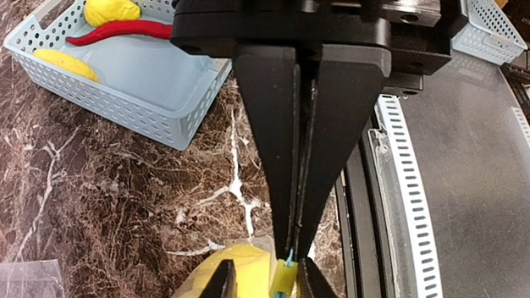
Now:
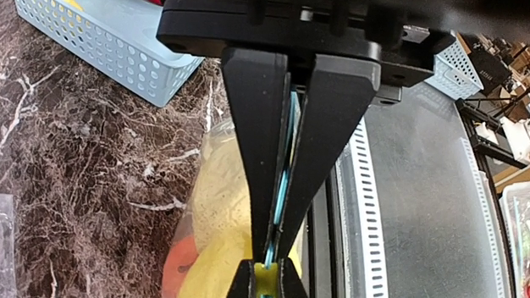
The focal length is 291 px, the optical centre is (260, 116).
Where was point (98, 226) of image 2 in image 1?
[139, 278]
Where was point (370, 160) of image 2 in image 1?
[414, 159]
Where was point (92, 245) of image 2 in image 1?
[136, 296]
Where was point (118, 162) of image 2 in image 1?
[150, 214]
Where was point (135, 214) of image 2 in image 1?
[172, 262]
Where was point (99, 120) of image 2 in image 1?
[125, 174]
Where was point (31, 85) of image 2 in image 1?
[57, 151]
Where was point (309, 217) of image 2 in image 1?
[353, 237]
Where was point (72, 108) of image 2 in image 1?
[98, 167]
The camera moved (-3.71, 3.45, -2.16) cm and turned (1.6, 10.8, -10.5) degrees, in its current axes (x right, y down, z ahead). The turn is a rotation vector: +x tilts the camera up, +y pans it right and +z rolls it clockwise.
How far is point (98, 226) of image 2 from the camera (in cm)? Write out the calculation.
Same point in image 1: (139, 278)
Lens distortion: too large to triangulate
Depth ≈ 22.2 cm
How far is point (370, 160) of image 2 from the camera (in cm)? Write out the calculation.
Same point in image 1: (414, 159)
Lens distortion: too large to triangulate
Depth ≈ 40.3 cm
